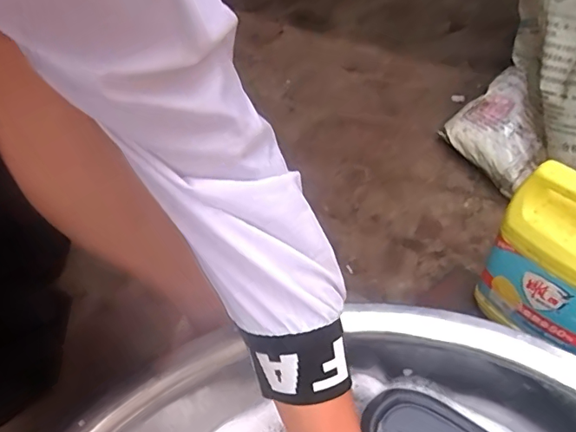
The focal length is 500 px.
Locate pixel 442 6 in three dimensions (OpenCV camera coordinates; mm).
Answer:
(334, -438, 1137)

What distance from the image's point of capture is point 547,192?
1.540 feet

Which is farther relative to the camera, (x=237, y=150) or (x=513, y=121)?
(x=513, y=121)

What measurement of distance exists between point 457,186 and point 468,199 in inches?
1.18

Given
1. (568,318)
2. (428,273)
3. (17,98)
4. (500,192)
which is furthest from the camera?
(500,192)

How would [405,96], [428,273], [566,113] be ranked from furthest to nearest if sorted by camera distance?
[405,96] → [428,273] → [566,113]

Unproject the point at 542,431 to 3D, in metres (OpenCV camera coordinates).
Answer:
(0.245, 0.208, 0.449)

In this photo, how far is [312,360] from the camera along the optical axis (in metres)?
0.345

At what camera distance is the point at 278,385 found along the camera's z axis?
0.353 meters

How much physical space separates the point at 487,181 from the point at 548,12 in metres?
0.233

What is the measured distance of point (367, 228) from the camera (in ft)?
2.347

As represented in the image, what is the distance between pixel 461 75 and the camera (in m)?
0.945

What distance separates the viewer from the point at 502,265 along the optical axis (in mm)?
524

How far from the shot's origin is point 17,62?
259 millimetres

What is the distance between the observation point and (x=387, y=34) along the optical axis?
1.121 meters

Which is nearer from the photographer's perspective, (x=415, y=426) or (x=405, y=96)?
(x=415, y=426)

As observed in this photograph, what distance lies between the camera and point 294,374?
0.345 metres

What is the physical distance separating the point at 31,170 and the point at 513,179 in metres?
0.616

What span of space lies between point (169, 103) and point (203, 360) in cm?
26.3

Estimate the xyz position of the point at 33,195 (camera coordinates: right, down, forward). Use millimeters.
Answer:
(-160, -10, 320)

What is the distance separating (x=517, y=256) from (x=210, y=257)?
1.100 ft

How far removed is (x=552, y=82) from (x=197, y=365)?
21.22 inches
